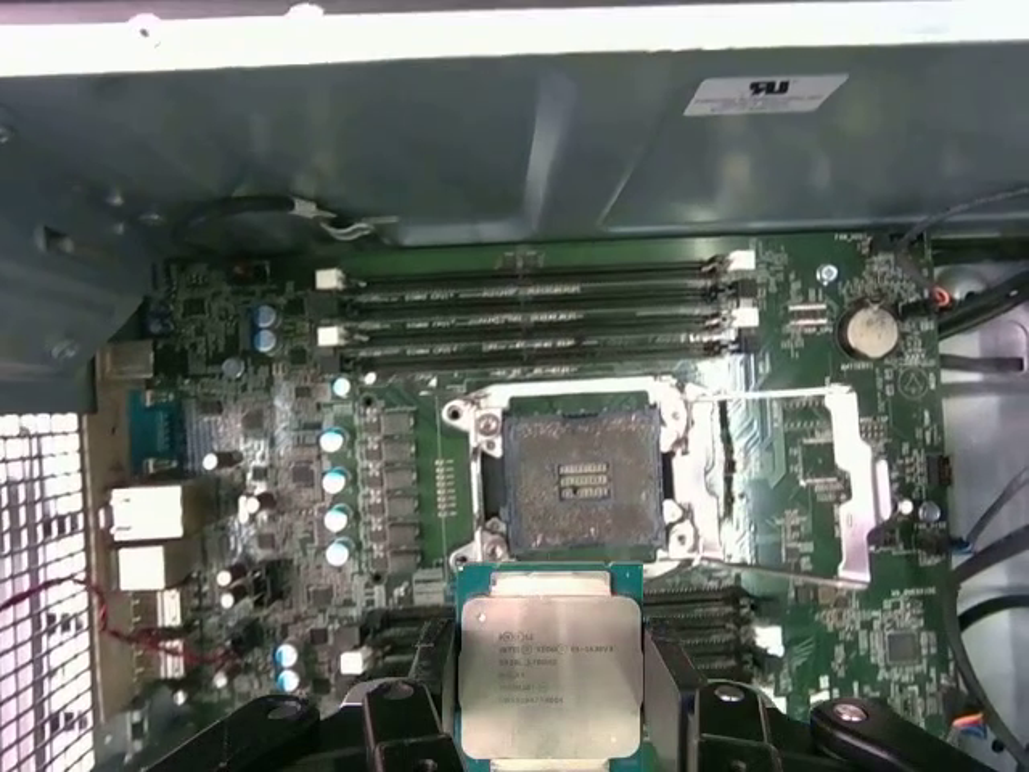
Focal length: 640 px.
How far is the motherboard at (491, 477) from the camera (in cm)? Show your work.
Physical span ≈ 30.4 cm
Endpoints: (132, 472), (947, 484)
Span in pixels = √((947 - 132)² + (484 - 472)²) = 815 px
Distance = focal length × physical span / span in pixels = 640 × 30.4 / 815 = 23.9 cm
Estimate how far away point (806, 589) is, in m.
0.24
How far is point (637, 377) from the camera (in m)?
0.24
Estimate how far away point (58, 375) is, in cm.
18.4
